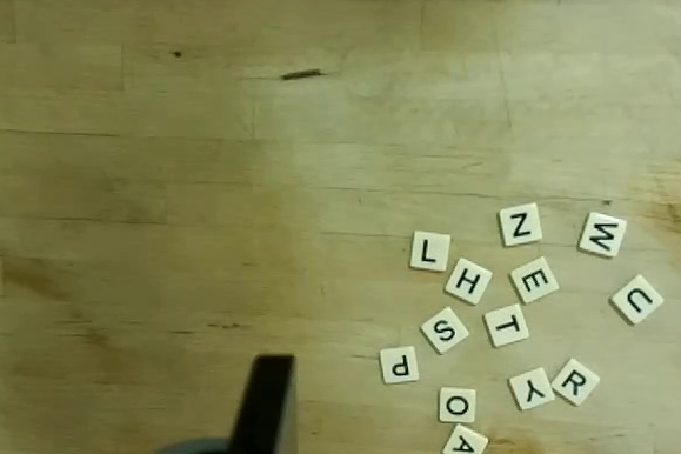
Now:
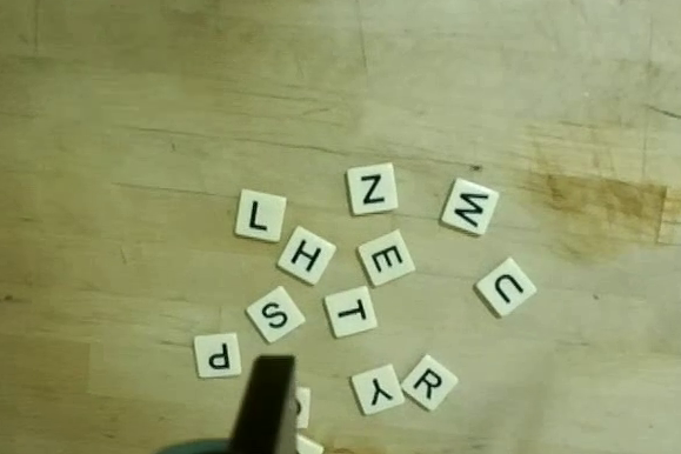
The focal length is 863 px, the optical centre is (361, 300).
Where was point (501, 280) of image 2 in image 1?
[633, 293]
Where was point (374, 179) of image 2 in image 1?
[521, 216]
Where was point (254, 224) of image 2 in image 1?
[425, 257]
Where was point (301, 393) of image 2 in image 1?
[468, 393]
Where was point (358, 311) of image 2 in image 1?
[512, 324]
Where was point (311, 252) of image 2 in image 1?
[472, 278]
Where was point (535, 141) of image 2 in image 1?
[656, 177]
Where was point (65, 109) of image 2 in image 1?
[276, 177]
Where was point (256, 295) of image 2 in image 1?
[429, 315]
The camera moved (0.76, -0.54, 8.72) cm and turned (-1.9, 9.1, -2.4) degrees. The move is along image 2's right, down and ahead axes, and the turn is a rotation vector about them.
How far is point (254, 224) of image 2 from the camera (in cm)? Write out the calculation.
Match in image 1: (425, 257)
Lens distortion: small
Corrected for the turn = (425, 257) rotated by (1.9, -9.1, 2.4) degrees = (290, 228)
Parallax in x = 290 - 254 = 36 px
Pixels from centre = 290 - 361 = -71 px
Depth = (focal length * move right - pixels from centre * move ahead) / parallax = (863 * 0.76 - (-71) * 8.72) / 36 = (655.88 - (-619.12)) / 36 = 1275 / 36 = 35.4 cm
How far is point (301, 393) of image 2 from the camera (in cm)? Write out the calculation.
Match in image 1: (468, 393)
Lens distortion: small
Corrected for the turn = (468, 393) rotated by (1.9, -9.1, 2.4) degrees = (327, 365)
Parallax in y = 365 - 393 = -28 px
Pixels from centre = 365 - 300 = 65 px
Depth = (focal length * move down - pixels from centre * move ahead) / parallax = (863 * (-0.54) - 65 * 8.72) / (-28) = (-466.02 - 566.8) / (-28) = -1032.82 / (-28) = 36.9 cm
